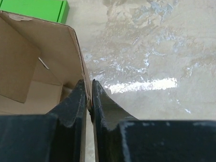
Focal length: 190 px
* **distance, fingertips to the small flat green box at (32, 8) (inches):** 9.2
